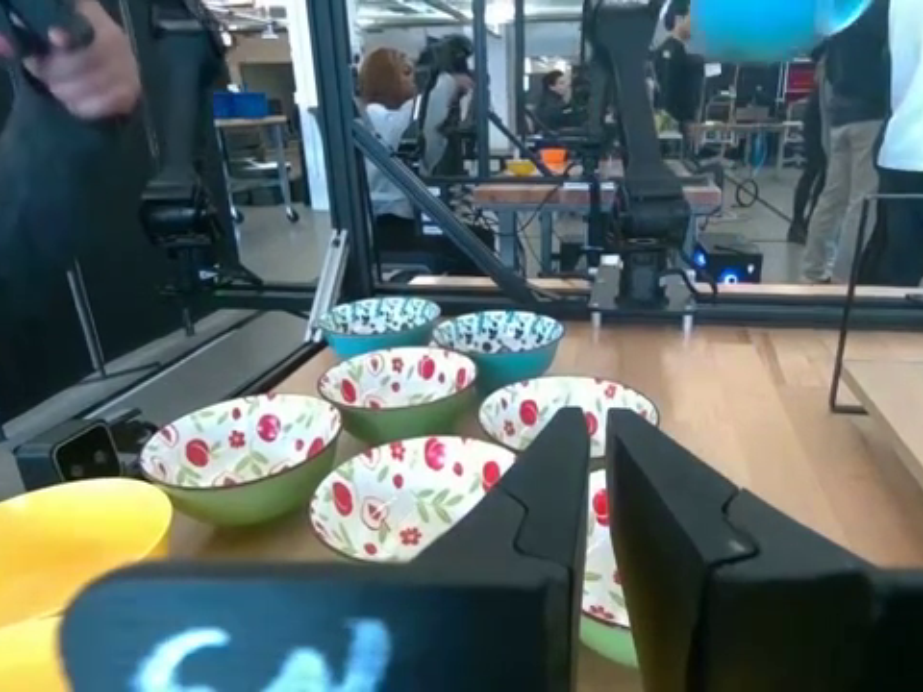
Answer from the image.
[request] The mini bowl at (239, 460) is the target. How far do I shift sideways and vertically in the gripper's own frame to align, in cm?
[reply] left 21.4 centimetres / down 16.8 centimetres
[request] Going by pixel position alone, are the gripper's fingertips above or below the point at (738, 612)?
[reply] above
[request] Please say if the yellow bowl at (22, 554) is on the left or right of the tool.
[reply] left
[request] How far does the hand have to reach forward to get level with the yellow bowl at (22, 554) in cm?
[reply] 17.8 centimetres
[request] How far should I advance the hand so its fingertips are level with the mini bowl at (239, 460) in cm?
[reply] 27.6 centimetres
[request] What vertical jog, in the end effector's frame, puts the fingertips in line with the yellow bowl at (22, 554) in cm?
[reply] down 16.8 centimetres
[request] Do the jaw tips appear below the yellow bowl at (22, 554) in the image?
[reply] no
